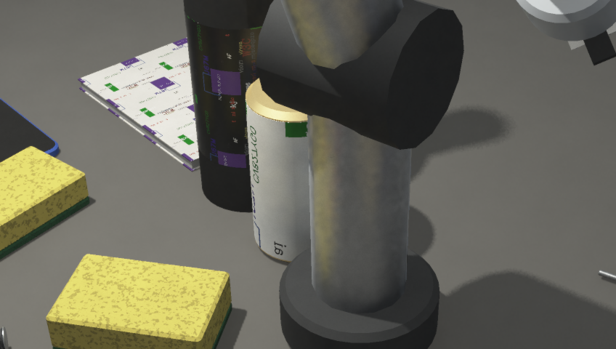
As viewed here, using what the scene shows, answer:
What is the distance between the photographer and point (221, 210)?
0.769 m

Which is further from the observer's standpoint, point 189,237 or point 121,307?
point 189,237

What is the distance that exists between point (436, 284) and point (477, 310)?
0.045 meters

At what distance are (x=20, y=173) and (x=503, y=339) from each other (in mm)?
367

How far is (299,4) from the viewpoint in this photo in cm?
49.3

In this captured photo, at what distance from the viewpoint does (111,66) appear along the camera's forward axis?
0.934 meters

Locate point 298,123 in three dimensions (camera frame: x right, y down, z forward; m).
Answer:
(-0.006, -0.032, 0.647)

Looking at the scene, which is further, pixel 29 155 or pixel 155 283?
pixel 29 155

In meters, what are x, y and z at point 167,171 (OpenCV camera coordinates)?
(-0.110, -0.003, 0.813)

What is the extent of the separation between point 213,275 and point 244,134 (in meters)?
0.116

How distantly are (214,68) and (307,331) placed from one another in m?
0.195

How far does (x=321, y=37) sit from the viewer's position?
50.6cm

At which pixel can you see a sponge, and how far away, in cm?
[139,306], 63.7 cm

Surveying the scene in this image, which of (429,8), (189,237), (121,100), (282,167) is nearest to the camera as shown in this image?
(429,8)

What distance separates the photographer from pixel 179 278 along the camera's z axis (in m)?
0.658

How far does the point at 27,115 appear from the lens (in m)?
0.886

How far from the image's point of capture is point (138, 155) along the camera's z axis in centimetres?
83.2

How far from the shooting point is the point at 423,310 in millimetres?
624
